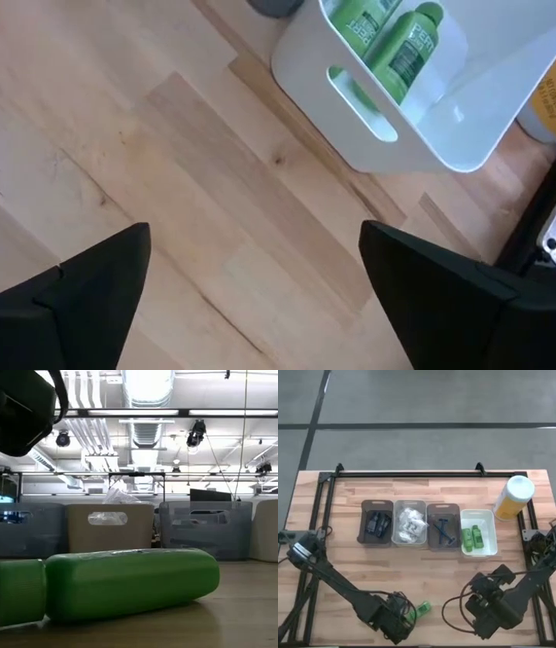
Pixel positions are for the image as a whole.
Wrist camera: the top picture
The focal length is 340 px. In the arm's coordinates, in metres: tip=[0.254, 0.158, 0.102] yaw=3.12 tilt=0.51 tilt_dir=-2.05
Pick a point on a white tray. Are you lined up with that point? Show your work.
White tray: at (481, 122)
Where the gripper would land: (207, 227)
Gap right in the image ~ 0.163 m
Gap up in the image ~ 0.066 m
Image right, in the arm's axes = (cos(yaw), sin(yaw)) = (cos(3.12), sin(3.12)) = (-1.000, 0.022)
Image up, in the arm's axes = (-sin(yaw), cos(yaw)) = (-0.022, -1.000)
Move = gap right * image right + gap up * image up = 0.163 * (-1.000, 0.022) + 0.066 * (-0.022, -1.000) = (-0.164, -0.062) m
Target = tip + move = (0.254, 0.158) + (-0.164, -0.062) = (0.090, 0.096) m
Length of the move = sqrt((-0.164)**2 + (-0.062)**2) = 0.175 m
Lined up (within 0.02 m)? 0.175 >= 0.02, so no
